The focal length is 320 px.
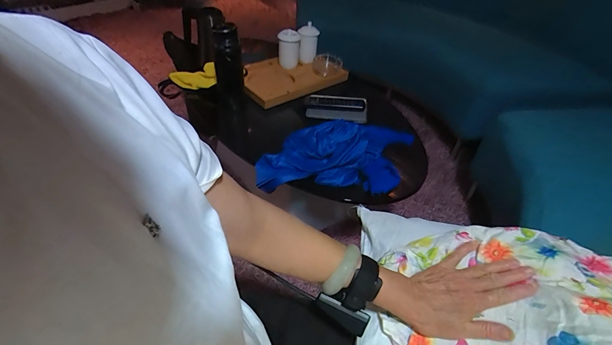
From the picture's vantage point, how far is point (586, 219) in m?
1.030

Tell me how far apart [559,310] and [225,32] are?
0.866m

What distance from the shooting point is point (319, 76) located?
1.151 m

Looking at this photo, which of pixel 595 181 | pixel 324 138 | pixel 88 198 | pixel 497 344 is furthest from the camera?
pixel 595 181

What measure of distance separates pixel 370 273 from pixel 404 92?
4.595ft

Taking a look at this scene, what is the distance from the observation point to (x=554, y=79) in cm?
108.3

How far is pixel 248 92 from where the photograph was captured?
1010 millimetres

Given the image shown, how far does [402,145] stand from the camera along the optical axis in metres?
0.860

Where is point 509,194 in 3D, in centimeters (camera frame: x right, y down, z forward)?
(75.5, 8.3, 118.0)

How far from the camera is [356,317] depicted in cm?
39.7

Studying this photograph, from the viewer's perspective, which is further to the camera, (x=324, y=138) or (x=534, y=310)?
(x=324, y=138)

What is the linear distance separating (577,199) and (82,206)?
4.360 ft

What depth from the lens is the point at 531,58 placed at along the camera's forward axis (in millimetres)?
1118

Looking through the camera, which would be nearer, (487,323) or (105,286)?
(105,286)

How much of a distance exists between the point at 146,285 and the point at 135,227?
0.104 feet

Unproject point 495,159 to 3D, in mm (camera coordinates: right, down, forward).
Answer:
(728, -50, 1228)

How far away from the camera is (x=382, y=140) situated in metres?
0.850

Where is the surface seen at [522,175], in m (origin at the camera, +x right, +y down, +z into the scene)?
(0.775, 0.011, 1.143)

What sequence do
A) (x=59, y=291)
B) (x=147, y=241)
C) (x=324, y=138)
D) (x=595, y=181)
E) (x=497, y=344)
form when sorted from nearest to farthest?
(x=59, y=291)
(x=147, y=241)
(x=497, y=344)
(x=324, y=138)
(x=595, y=181)

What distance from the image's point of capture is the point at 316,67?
1.159 m

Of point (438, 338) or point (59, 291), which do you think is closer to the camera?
point (59, 291)

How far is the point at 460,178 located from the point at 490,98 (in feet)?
1.124

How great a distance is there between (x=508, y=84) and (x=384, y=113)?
615 millimetres
